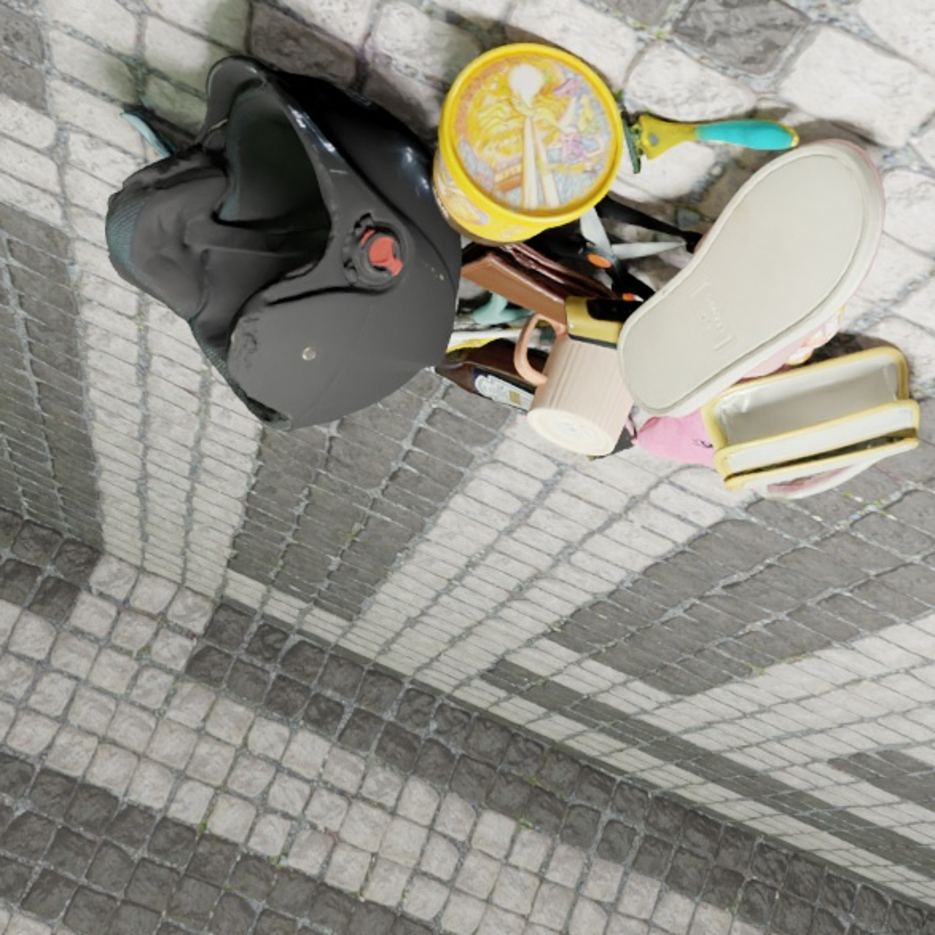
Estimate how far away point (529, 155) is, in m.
0.914
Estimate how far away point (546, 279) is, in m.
1.134
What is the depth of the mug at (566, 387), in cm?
123.4
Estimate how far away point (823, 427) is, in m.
1.140
